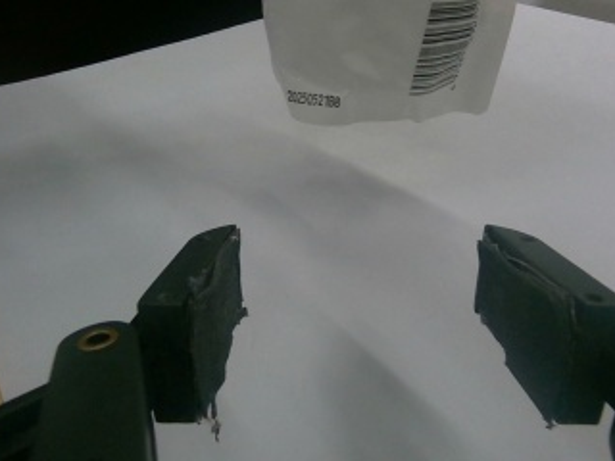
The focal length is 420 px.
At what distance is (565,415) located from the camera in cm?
6.8

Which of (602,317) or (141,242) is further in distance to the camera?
(141,242)

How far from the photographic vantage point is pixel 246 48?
1.123 ft

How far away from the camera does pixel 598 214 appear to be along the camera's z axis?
0.184 m

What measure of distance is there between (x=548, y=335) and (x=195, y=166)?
19.3cm

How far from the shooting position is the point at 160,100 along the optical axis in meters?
0.283

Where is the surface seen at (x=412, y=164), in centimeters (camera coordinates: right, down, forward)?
(5.5, -3.5, 21.7)

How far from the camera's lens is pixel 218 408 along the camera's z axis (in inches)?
5.16

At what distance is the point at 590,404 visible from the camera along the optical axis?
0.066 m

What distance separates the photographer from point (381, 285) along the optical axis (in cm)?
16.2

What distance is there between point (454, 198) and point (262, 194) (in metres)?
0.092

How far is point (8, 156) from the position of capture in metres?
0.242

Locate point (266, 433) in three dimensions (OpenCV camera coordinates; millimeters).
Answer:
(-12, 60, 125)

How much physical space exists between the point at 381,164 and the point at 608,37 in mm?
266

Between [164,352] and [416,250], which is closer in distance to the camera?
[164,352]

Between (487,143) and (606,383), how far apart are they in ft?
0.621

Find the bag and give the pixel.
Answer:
[389,58]

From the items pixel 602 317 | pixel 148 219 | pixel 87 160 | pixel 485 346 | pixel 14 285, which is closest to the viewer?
pixel 602 317
